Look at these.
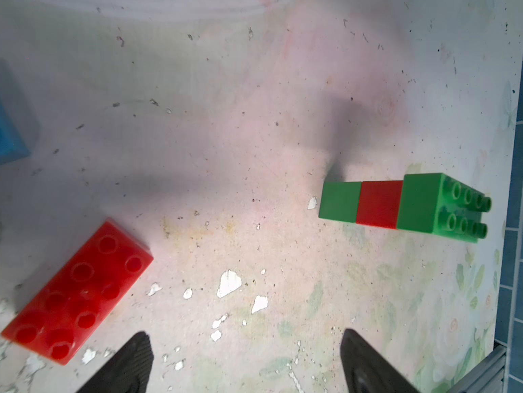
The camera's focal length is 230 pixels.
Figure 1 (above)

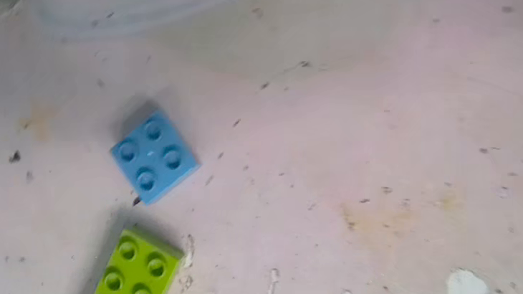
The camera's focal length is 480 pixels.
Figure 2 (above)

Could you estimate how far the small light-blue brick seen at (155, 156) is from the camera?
24.2 cm.
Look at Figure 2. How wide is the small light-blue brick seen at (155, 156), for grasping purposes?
3.3 cm.
